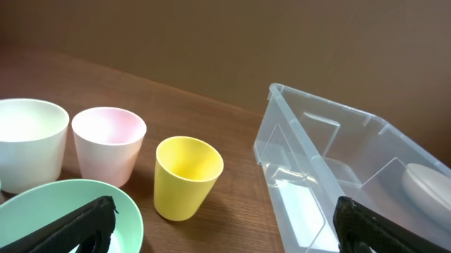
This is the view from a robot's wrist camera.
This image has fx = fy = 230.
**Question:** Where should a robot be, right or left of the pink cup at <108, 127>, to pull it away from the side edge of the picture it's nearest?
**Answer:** right

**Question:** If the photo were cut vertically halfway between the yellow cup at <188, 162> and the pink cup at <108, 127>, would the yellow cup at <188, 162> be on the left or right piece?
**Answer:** right

